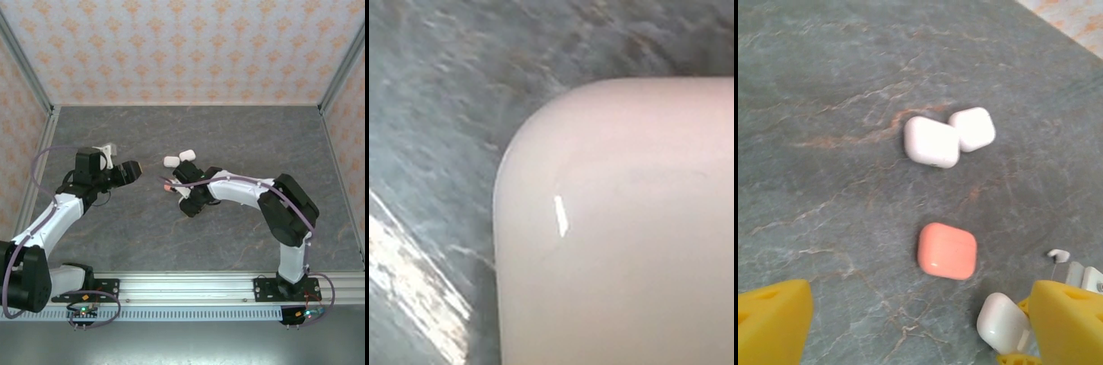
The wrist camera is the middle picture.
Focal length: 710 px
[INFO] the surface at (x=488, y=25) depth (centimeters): 9.5
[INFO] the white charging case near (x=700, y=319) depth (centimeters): 7.1
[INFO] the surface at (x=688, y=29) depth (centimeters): 9.0
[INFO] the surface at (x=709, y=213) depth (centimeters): 6.9
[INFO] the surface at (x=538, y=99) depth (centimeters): 9.6
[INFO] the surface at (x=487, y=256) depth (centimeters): 10.2
